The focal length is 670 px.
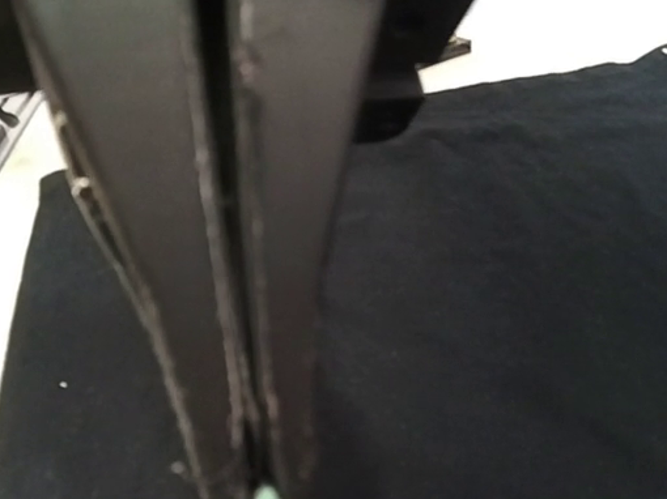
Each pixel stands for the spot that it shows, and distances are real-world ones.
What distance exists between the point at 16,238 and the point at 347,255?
20.1 centimetres

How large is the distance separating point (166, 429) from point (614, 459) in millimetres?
148

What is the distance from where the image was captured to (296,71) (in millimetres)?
76

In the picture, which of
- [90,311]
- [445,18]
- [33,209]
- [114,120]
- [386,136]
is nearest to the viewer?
[114,120]

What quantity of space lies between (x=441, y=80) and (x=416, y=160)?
0.142 m

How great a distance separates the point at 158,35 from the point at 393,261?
229 mm

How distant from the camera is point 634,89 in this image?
431 mm

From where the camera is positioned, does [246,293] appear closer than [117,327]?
Yes

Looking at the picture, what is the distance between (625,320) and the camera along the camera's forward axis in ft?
0.790

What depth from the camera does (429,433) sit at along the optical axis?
0.685ft

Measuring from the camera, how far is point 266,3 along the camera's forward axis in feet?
0.247

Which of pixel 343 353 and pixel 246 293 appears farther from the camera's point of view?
pixel 343 353

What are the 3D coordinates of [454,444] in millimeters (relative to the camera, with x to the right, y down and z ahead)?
(38, 61, 203)

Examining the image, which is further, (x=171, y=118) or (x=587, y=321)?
(x=587, y=321)

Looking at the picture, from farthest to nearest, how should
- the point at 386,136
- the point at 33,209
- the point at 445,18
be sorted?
the point at 33,209 → the point at 386,136 → the point at 445,18

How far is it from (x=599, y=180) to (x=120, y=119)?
308 mm

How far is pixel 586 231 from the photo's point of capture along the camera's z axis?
0.294m

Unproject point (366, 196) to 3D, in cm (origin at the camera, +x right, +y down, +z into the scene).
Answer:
(1.7, -2.8, 34.7)

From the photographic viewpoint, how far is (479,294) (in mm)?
266

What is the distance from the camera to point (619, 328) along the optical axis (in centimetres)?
23.8

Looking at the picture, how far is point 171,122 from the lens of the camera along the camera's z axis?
73mm

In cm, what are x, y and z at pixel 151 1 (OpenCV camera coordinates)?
(-2.0, -2.8, 7.2)

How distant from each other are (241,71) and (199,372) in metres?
0.035
